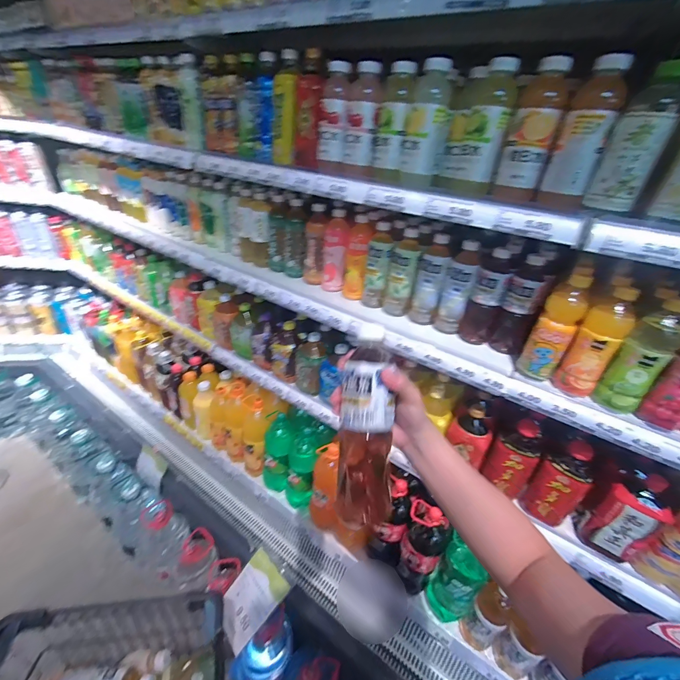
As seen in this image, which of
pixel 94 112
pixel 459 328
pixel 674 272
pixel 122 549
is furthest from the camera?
pixel 122 549

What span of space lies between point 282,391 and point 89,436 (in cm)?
97.7

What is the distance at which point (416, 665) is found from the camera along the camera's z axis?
84.6 centimetres

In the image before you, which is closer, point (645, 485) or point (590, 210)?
point (590, 210)

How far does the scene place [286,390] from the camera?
1041mm

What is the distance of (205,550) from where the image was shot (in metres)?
1.05

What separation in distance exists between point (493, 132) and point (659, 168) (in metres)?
0.23

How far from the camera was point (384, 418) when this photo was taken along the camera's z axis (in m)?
0.34

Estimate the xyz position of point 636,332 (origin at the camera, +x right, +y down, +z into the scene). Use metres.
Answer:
(0.459, -0.012, 0.499)

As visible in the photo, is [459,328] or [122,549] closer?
[459,328]

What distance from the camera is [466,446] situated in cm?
73.3

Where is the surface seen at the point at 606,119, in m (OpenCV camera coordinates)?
(0.359, -0.297, 0.434)

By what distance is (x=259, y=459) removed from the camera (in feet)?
3.70

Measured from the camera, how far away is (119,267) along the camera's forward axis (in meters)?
1.44

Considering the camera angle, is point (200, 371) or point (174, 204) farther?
point (200, 371)

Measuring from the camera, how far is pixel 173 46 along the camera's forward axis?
0.82 meters

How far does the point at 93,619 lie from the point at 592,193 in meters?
1.08

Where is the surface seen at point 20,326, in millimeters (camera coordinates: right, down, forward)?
(-1697, -74, 1712)

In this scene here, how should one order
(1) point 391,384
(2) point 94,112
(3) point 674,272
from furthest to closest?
1. (2) point 94,112
2. (3) point 674,272
3. (1) point 391,384

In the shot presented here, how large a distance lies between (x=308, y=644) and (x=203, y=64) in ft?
5.00

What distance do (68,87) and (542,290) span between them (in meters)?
1.63

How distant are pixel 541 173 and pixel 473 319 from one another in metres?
0.29

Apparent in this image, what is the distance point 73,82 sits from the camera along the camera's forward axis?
110.0cm
